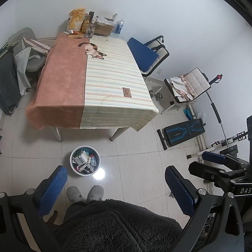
Distance between the table seen at (x=94, y=81) and pixel (x=200, y=75) please
In meters, please.

1.731 m

Along the viewing direction, how far away is the table seen at (x=94, y=81), in meters?

0.659 m

Depth comparison between the round white waste bin seen at (x=85, y=164) and the pale tiled floor seen at (x=133, y=154): which is farther?

The pale tiled floor

